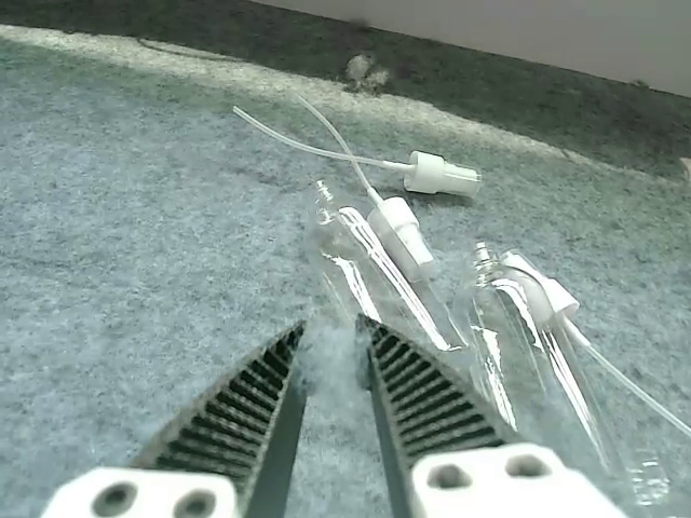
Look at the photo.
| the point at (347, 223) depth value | 26 cm |
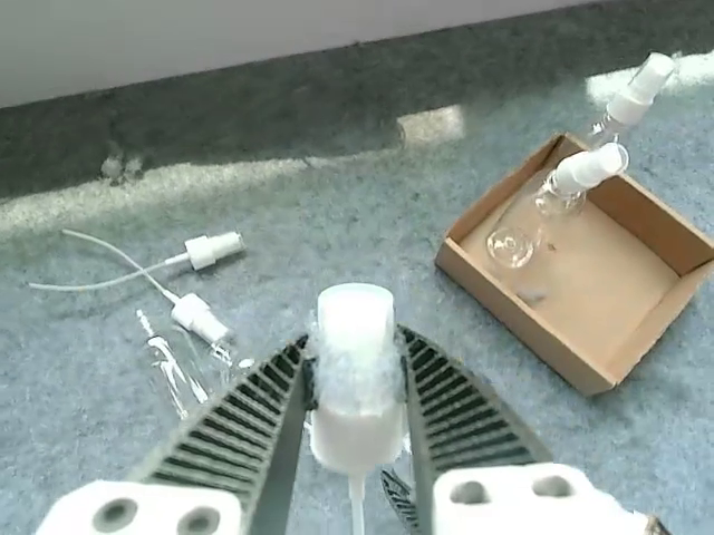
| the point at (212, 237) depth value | 39 cm |
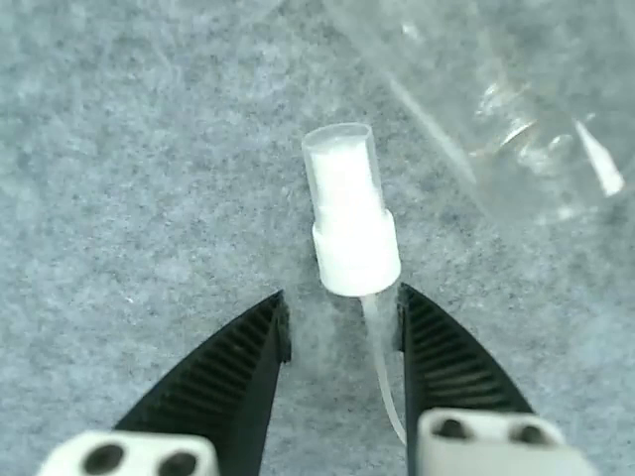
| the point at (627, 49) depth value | 11 cm |
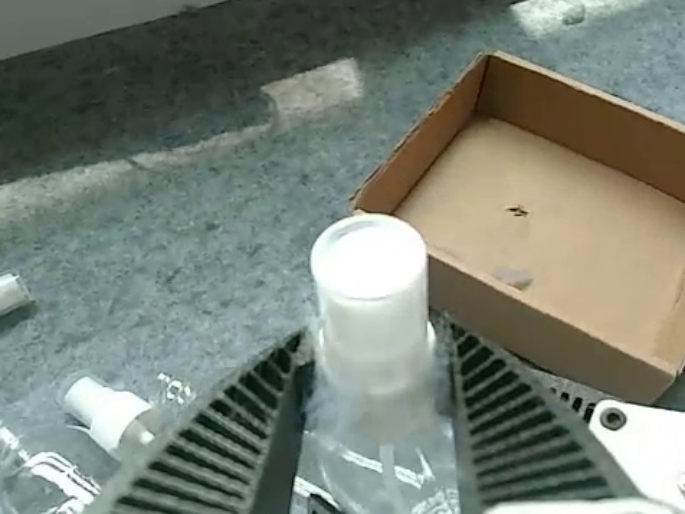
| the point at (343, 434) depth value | 13 cm |
